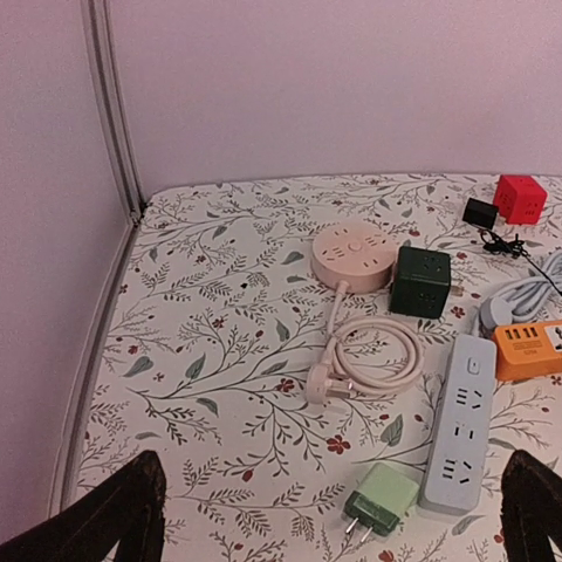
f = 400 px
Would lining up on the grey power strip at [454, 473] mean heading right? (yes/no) yes
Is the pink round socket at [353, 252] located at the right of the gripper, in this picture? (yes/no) yes
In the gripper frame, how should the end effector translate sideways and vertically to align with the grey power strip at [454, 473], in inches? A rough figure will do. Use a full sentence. The in-plane displacement from the gripper axis to the grey power strip at [454, 473] amounts to 4 inches right and 6 inches down.
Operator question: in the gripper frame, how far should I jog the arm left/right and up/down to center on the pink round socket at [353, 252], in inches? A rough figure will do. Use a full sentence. The alignment correction needed for the pink round socket at [353, 252] in the gripper's frame is 1 inch right and 3 inches down.
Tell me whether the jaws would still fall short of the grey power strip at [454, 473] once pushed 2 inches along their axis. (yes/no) yes
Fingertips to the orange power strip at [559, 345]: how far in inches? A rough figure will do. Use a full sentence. From the fingertips, the distance to the orange power strip at [559, 345] comes to 14 inches.
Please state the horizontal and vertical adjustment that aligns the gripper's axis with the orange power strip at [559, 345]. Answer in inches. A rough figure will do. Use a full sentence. The sideways and vertical offset from the gripper's axis to the orange power strip at [559, 345] is 9 inches right and 5 inches down.
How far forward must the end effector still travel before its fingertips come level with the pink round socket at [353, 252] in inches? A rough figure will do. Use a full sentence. The remaining forward travel before the fingers are even with the pink round socket at [353, 252] is 14 inches.
